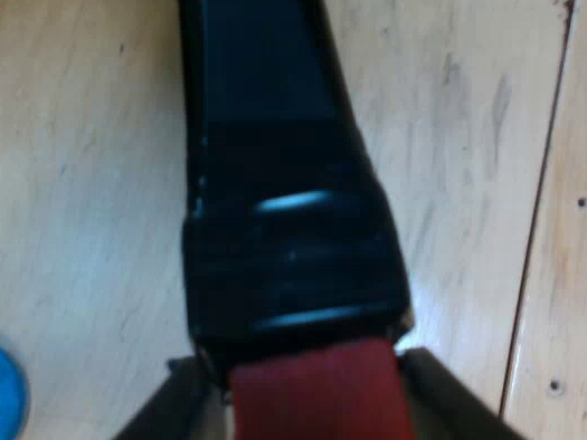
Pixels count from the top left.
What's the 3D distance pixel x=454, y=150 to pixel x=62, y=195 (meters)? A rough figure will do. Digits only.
0.16

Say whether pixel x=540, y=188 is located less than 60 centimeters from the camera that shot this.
Yep.

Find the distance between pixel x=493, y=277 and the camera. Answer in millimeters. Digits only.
258

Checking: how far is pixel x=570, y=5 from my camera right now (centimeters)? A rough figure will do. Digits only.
28

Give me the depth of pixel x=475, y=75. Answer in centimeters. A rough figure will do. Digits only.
28

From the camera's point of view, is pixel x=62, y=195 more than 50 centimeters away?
Nope.

